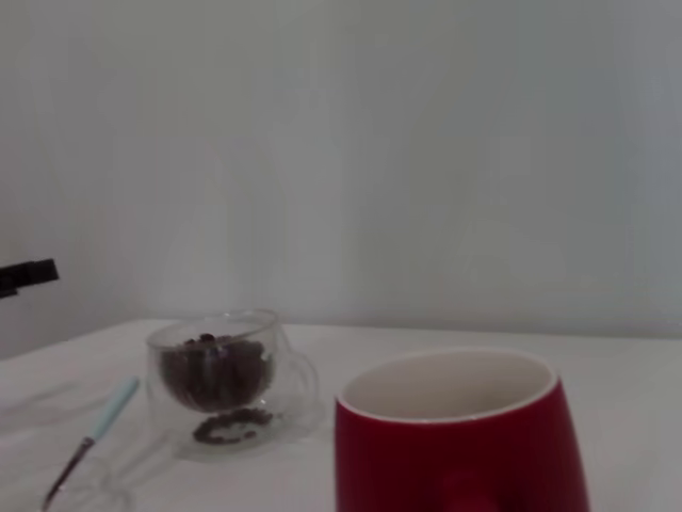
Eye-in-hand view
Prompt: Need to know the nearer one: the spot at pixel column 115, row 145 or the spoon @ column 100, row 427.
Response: the spoon @ column 100, row 427

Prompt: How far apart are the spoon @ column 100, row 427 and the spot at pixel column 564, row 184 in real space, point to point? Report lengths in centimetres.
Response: 40 centimetres

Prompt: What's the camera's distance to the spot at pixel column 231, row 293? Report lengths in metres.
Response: 0.78 metres

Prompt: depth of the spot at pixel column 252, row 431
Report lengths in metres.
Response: 0.44 metres

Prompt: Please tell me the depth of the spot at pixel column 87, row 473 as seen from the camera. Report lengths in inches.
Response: 17 inches

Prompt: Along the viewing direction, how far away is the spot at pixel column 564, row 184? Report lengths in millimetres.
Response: 545 millimetres

